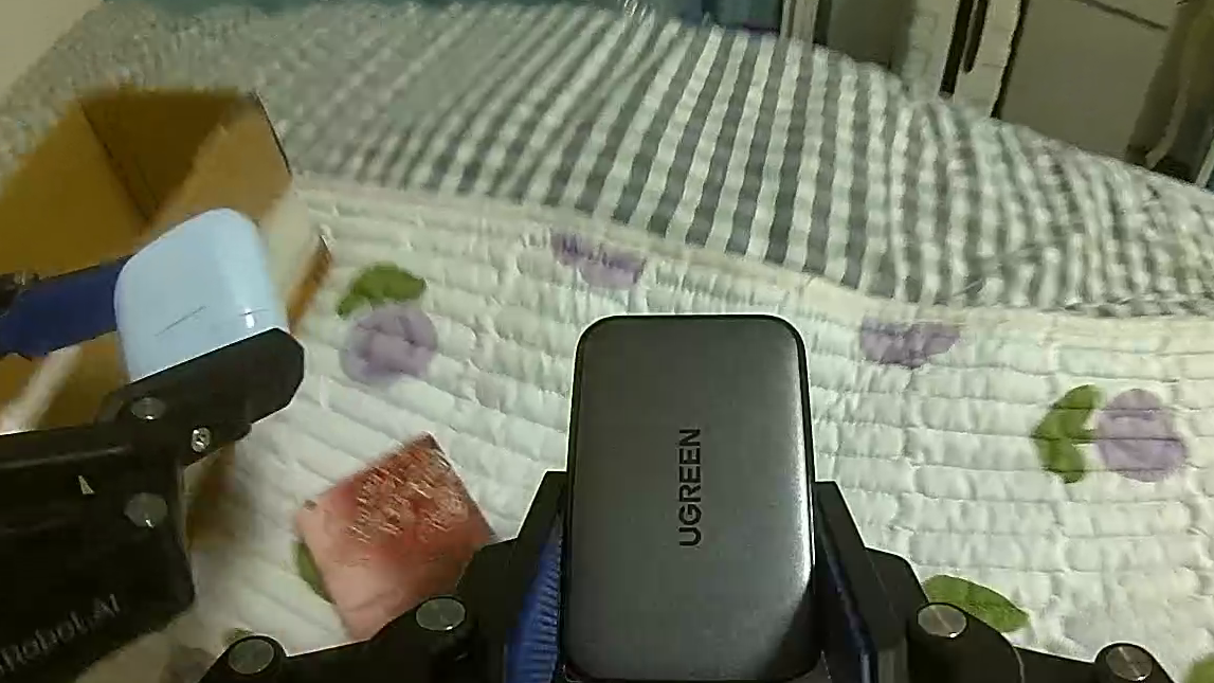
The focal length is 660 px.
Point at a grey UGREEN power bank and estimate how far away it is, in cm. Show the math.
Location: (689, 555)
Endpoints: (568, 499), (811, 499)
Span in the image = 811 - 568 = 243 px
Physical span ≈ 4.1 cm
Depth = focal length · physical span / span in the image = 660 · 4.1 / 243 = 11.1 cm
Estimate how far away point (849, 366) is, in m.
0.261
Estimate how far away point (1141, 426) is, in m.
0.220
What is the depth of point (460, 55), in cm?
38.6
